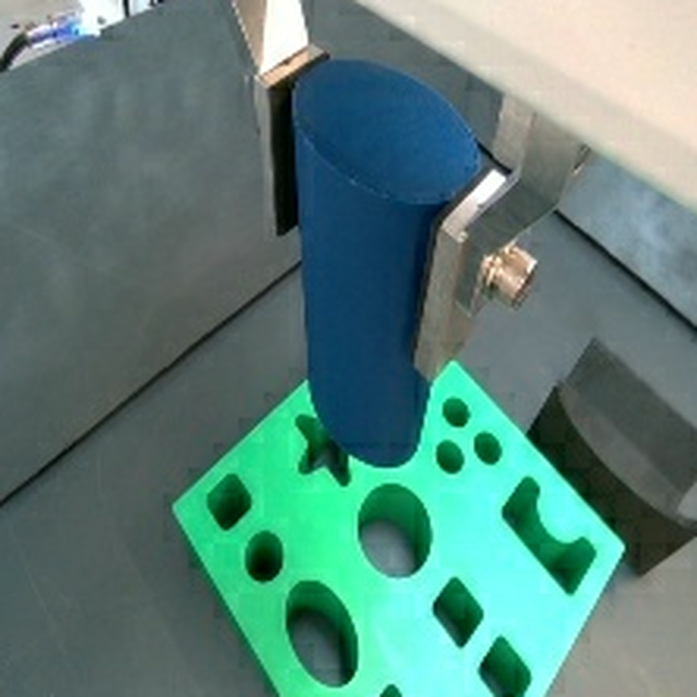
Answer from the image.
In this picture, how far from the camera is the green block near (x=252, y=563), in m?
0.343
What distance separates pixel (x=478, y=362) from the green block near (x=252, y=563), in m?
0.261
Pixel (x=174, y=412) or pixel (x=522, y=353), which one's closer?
pixel (x=174, y=412)
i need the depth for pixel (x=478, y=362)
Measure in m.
0.483
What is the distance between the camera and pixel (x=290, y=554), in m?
0.326
